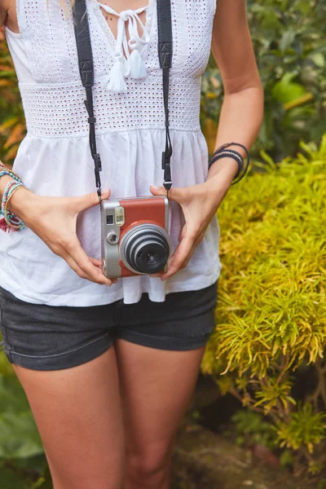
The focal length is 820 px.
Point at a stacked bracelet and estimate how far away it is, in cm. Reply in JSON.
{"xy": [234, 156], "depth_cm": 136.5}
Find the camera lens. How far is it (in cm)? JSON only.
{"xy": [147, 249], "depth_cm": 115.3}
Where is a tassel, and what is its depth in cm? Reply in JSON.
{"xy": [117, 77], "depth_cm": 117.1}
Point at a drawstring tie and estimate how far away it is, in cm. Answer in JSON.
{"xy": [123, 50], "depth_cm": 120.0}
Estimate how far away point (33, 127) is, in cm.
124.0
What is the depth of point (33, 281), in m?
1.26
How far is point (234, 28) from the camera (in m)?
1.36
